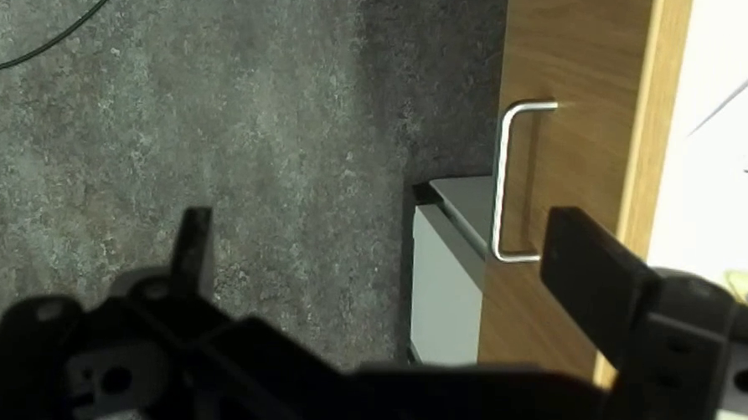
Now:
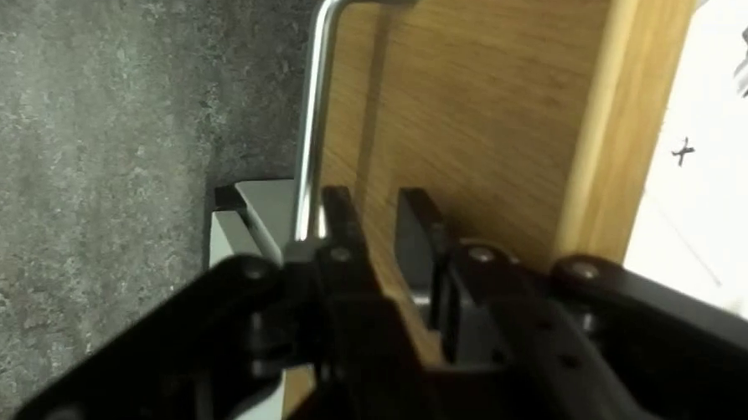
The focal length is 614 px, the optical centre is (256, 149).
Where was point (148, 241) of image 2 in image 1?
[356, 230]
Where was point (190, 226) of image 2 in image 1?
[391, 217]
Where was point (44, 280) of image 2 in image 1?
[275, 261]
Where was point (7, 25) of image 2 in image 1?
[247, 64]
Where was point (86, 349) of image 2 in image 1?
[307, 317]
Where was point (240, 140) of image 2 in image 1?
[432, 144]
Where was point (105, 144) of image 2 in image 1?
[320, 151]
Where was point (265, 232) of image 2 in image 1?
[464, 221]
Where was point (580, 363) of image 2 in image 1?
on the gripper
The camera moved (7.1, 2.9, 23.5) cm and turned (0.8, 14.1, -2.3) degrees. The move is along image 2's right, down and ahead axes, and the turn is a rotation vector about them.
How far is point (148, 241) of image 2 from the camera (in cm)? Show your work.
Match in image 1: (356, 230)
Lens distortion: small
With the camera's turn undone = (356, 230) rotated by (-0.8, -14.1, 2.3) degrees = (201, 239)
Shift in x = 201 − 148 = 53 px
Pixels from centre = 201 − 256 = -55 px
Depth = (focal length × move right − pixels from centre × move ahead) ÷ shift = (614 × 7.1 − (-55) × 23.5) ÷ 53 = (4359.4 − (-1292.5)) ÷ 53 = 5651.9 ÷ 53 = 106.6 cm
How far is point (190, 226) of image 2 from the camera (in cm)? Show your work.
Match in image 1: (391, 217)
Lens distortion: small
With the camera's turn undone = (391, 217) rotated by (-0.8, -14.1, 2.3) degrees = (235, 226)
Shift in x = 235 − 190 = 45 px
Pixels from centre = 235 − 256 = -21 px
Depth = (focal length × move right − pixels from centre × move ahead) ÷ shift = (614 × 7.1 − (-21) × 23.5) ÷ 45 = (4359.4 − (-493.5)) ÷ 45 = 4852.9 ÷ 45 = 107.8 cm
